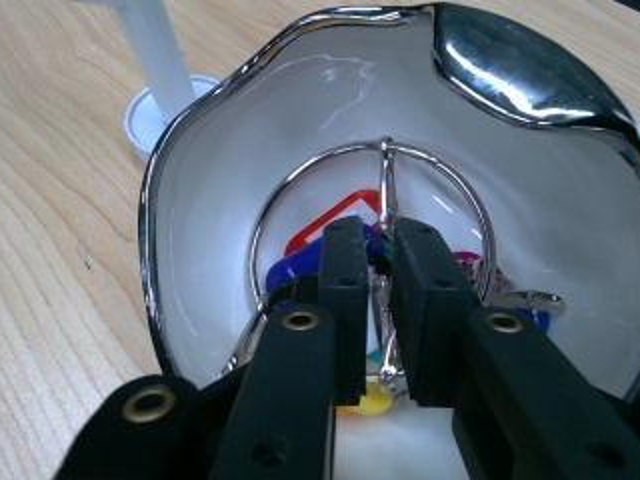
Query: Which is the closer of the two, the chrome-rimmed bowl at (541, 91) or the point at (197, 43)?
Result: The chrome-rimmed bowl at (541, 91).
